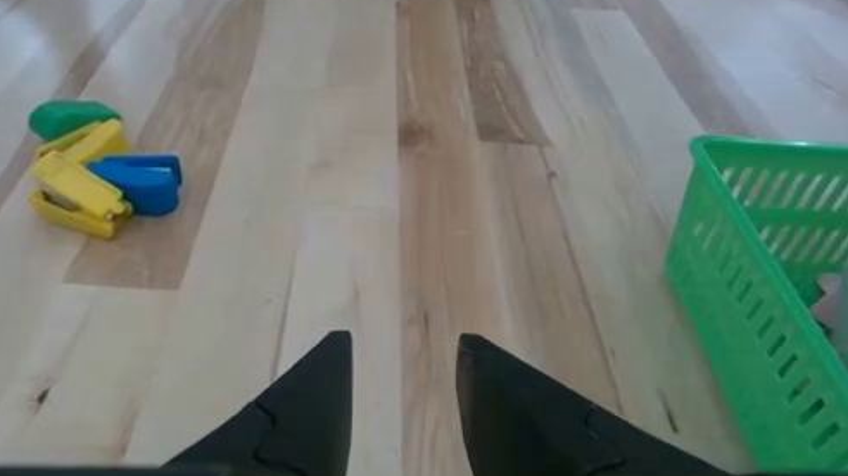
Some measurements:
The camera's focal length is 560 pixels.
If I widen the canvas only on the side opposite where the yellow stapler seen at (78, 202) lies relative to the gripper, do I extend the left or right edge?
Answer:
right
To lose sight of the yellow stapler as quickly as possible by panning, which way should the camera go, left or right?
Answer:
right
